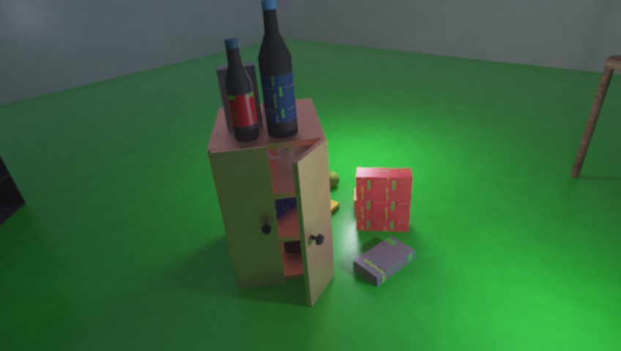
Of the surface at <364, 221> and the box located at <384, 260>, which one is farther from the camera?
the surface at <364, 221>
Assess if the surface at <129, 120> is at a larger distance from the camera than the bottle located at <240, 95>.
yes
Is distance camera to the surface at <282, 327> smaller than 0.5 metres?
no
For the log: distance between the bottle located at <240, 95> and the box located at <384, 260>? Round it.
approx. 0.6 metres
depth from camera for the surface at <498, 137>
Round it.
approx. 1.8 metres
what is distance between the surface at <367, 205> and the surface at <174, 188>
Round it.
approx. 0.9 metres
